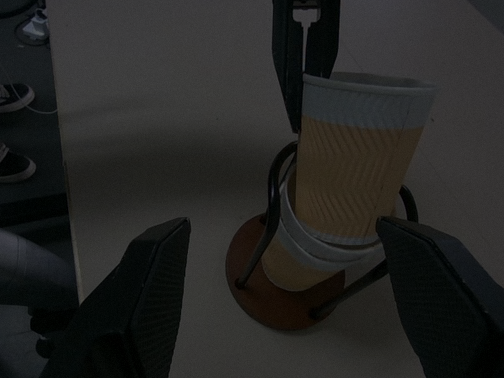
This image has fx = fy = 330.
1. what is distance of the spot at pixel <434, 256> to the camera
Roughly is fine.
approximately 3 in
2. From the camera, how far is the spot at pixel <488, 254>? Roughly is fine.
approximately 14 in
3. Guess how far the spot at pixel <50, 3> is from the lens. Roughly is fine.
approximately 16 in
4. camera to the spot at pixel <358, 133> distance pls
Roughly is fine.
approximately 6 in
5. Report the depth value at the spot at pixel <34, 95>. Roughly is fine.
approximately 46 in
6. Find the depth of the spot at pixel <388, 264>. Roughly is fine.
approximately 4 in
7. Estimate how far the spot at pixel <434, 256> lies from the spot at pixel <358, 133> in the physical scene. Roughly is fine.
approximately 3 in
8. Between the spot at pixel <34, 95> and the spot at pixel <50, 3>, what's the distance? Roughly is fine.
approximately 37 in
